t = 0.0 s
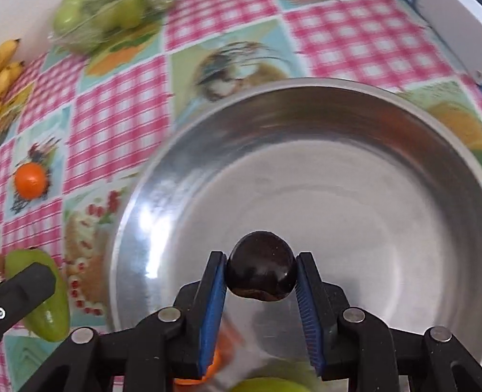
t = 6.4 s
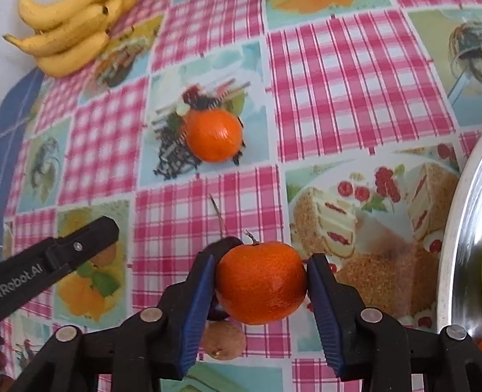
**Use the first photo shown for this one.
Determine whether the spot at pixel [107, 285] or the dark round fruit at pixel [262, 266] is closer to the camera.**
The dark round fruit at pixel [262, 266] is nearer.

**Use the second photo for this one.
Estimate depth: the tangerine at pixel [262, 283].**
Looks like 4.1 inches.

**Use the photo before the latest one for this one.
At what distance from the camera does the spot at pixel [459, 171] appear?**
Roughly 5.2 inches from the viewpoint.

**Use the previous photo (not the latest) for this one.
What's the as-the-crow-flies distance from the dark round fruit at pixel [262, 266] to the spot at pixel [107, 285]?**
I get 4.3 inches.

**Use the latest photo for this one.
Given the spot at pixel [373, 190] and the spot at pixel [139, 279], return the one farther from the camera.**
I'd go with the spot at pixel [139, 279].

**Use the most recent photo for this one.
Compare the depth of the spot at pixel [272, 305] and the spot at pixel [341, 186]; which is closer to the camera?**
The nearer one is the spot at pixel [272, 305].

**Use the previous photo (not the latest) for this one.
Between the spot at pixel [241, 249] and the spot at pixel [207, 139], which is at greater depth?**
The spot at pixel [207, 139] is deeper.

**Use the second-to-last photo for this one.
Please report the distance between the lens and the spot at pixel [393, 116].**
Maybe 6.2 inches.

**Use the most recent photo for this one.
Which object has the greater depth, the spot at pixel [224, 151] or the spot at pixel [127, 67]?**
Looks like the spot at pixel [127, 67].

